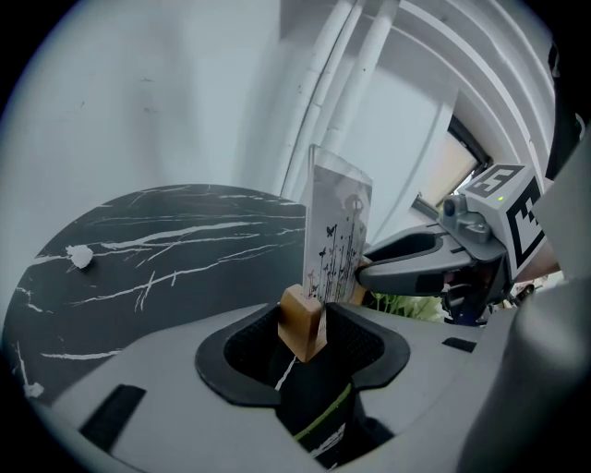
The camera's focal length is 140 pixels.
| less depth (the spot at pixel (411, 212) vs the spot at pixel (239, 130)) | the spot at pixel (239, 130) |
| the spot at pixel (308, 247) depth value | 91 mm |
| farther one between the spot at pixel (309, 136) and the spot at pixel (219, 223) | the spot at pixel (309, 136) |
